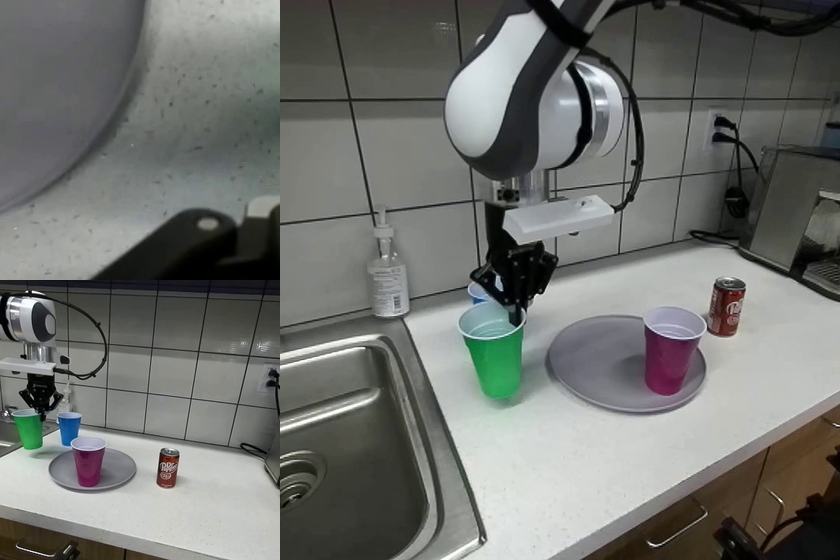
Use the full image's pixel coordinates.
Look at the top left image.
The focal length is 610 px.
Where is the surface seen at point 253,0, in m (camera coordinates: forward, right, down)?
(0.274, 0.053, -0.064)

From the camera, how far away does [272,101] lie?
29.1cm

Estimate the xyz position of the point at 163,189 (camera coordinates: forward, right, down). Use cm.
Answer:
(31.3, 1.3, 2.5)

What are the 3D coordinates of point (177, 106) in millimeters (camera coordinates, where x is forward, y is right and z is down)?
(296, 19, -17)

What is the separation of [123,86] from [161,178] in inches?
2.35

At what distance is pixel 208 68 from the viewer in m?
0.287

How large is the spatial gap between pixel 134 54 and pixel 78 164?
2.74 inches

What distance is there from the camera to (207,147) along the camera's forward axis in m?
0.302

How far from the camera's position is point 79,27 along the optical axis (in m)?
0.280

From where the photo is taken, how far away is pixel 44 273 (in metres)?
0.337

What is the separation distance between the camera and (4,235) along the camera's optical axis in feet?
1.082

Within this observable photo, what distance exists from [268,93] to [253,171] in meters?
0.042

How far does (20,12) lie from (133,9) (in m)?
0.052

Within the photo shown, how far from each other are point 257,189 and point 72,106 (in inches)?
4.04

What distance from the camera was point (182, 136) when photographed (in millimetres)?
301

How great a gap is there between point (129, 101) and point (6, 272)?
119 mm

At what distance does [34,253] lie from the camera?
1.090 feet

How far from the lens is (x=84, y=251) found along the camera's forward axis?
1.083ft
